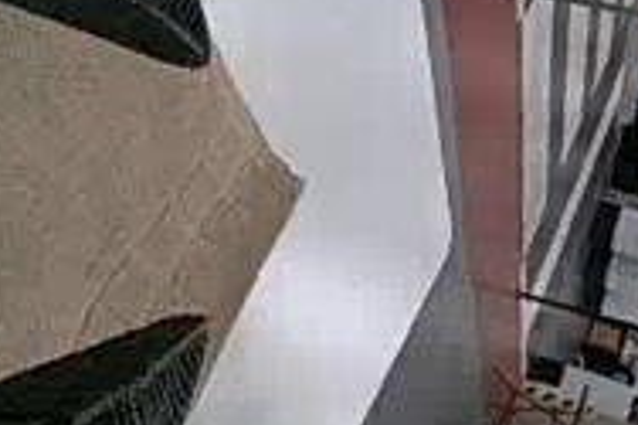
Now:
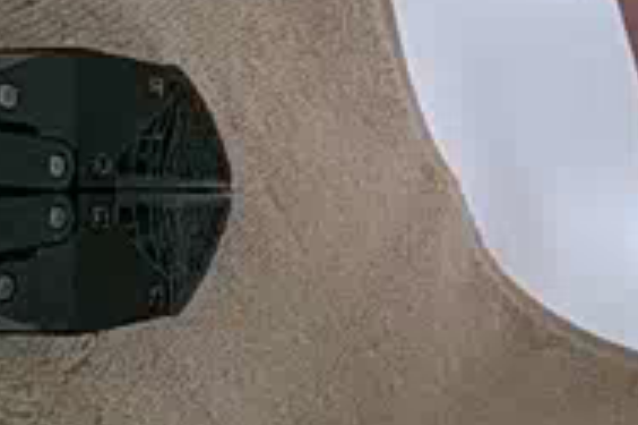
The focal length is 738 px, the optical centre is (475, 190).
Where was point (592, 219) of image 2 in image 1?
[318, 3]
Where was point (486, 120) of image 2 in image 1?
out of view
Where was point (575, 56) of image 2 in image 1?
out of view
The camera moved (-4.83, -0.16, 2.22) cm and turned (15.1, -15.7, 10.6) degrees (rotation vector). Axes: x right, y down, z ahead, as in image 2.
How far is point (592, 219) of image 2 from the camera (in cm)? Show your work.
In image 1: (318, 3)
Lens distortion: small
Without the rotation = (318, 3) rotated by (-15.1, 15.7, -10.6) degrees = (512, 215)
Parallax in x = 512 - 592 = -80 px
Pixels from centre = 512 - 475 = 37 px
Depth = (focal length * move right - pixels from centre * move ahead) / parallax = (738 * (-4.83) - 37 * 2.22) / (-80) = (-3564.54 - 82.14) / (-80) = -3646.68 / (-80) = 45.6 cm
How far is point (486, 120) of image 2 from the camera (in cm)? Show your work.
In image 1: out of view, so can't triangulate
Depth ~ 35.9 cm
